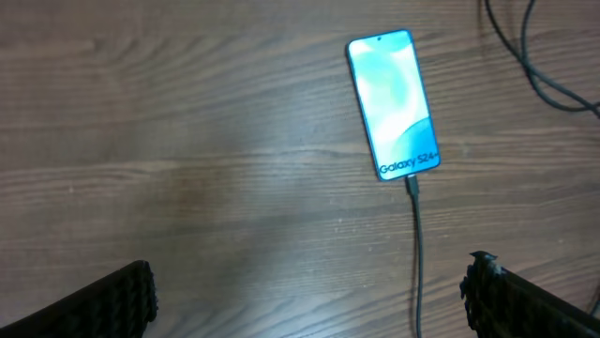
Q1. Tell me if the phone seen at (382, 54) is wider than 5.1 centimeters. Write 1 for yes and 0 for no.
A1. 1

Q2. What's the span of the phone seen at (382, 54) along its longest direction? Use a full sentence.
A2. A ruler laid along the phone seen at (382, 54) would read about 15.6 centimeters.

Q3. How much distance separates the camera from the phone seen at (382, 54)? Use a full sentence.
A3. The depth of the phone seen at (382, 54) is 33.1 centimeters.

